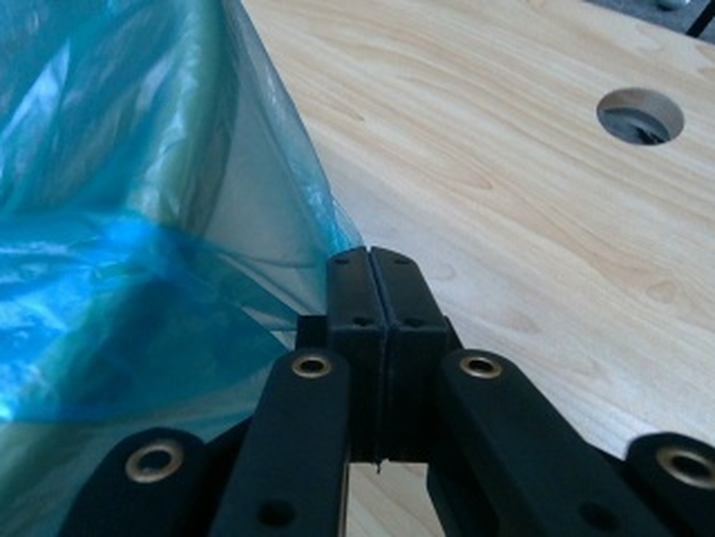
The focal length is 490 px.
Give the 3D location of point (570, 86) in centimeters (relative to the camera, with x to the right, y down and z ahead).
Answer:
(14.2, -12.2, 33.7)

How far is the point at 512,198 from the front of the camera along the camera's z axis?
29.7cm

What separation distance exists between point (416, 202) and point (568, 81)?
5.64 inches

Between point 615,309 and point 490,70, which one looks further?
point 490,70

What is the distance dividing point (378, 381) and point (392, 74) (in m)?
0.31

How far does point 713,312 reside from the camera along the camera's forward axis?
0.844 ft

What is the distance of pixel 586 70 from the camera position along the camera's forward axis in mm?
343

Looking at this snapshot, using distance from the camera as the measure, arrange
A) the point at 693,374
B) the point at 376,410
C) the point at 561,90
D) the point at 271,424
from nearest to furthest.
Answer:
the point at 271,424 < the point at 376,410 < the point at 693,374 < the point at 561,90

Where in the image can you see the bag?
[70, 224]

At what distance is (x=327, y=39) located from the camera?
0.38 meters

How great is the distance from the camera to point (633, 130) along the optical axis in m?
0.32

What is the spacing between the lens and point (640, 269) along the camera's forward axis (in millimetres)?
270

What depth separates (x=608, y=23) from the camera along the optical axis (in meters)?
0.36

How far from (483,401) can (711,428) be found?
0.23 metres

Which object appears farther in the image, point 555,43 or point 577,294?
point 555,43

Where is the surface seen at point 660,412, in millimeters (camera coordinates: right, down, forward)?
(139, 67, 236)

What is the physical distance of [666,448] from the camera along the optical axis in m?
0.06

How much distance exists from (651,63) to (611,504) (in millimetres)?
376
